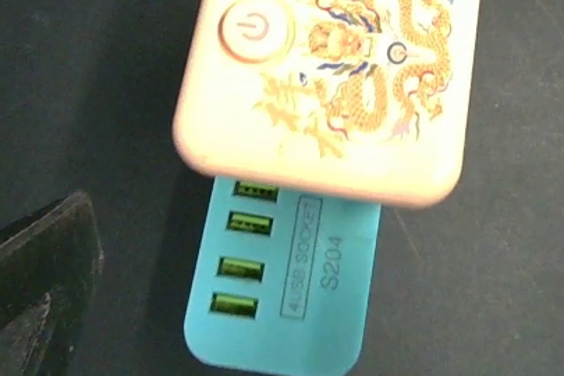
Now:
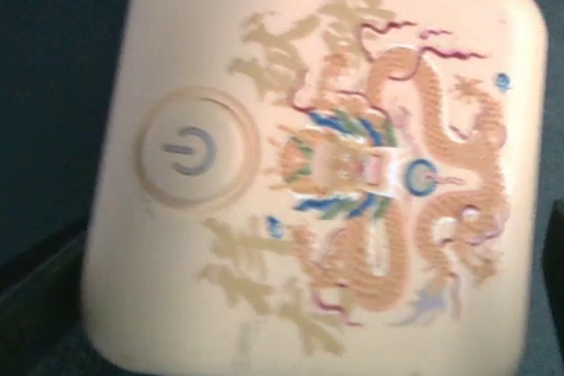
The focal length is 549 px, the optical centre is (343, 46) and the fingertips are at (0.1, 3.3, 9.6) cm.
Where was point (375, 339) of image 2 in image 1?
[365, 150]
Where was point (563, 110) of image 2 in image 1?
[519, 91]
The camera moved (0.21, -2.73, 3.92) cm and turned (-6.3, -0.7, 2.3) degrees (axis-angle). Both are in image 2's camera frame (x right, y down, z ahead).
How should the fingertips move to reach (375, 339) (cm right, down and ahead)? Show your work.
In image 1: (365, 150)
Lens distortion: small
With the camera's turn undone = (365, 150) rotated by (6.3, 0.7, -2.3) degrees = (374, 87)
Disparity in y = 87 - 339 = -252 px
Pixels from centre = 87 - 46 = 41 px
Depth = (focal length * move down - pixels from centre * move ahead) / disparity = (549 * (-2.73) - 41 * 3.92) / (-252) = (-1498.77 - 160.72) / (-252) = -1659.49 / (-252) = 6.6 cm
Right of the camera = (x - centre x) * depth / focal length = (375 - 343) * 6.6 / 549 = 0.4 cm
Down from the camera = (y - centre y) * depth / focal length = (339 - 46) * 6.6 / 549 = 3.5 cm
Offset = (right, down, depth) - fingertips = (0.4, 3.5, 6.6) - (0.1, 3.3, 9.6) = (0.3, 0.2, -3.0) cm
Between the fingers? maybe
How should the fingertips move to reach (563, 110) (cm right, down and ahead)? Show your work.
In image 1: (519, 91)
Lens distortion: small
With the camera's turn undone = (519, 91) rotated by (6.3, 0.7, -2.3) degrees = (526, 23)
Disparity in y = 23 - 110 = -87 px
Pixels from centre = 23 - 46 = -23 px
Depth = (focal length * move down - pixels from centre * move ahead) / disparity = (549 * (-2.73) - (-23) * 3.92) / (-87) = (-1498.77 - (-90.16)) / (-87) = -1408.61 / (-87) = 16.2 cm
Right of the camera = (x - centre x) * depth / focal length = (563 - 343) * 16.2 / 549 = 6.5 cm
Down from the camera = (y - centre y) * depth / focal length = (110 - 46) * 16.2 / 549 = 1.9 cm
Offset = (right, down, depth) - fingertips = (6.5, 1.9, 16.2) - (0.1, 3.3, 9.6) = (6.4, -1.4, 6.6) cm
Between the fingers? no
